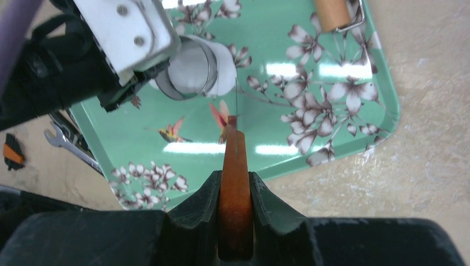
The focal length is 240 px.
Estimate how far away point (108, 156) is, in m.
0.426
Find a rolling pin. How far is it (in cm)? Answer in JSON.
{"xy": [335, 18], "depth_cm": 25.2}
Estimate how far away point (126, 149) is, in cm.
41.1
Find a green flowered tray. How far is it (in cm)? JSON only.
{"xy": [318, 107], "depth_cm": 30.9}
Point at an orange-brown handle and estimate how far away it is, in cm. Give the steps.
Location: (235, 213)
Edges: (220, 191), (250, 191)
Size in pixels = 250 - 220 = 30 px
True size: about 1.3 cm
Distance = focal length * true size / size in pixels = 240 * 1.3 / 30 = 10.4 cm
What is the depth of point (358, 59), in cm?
28.2
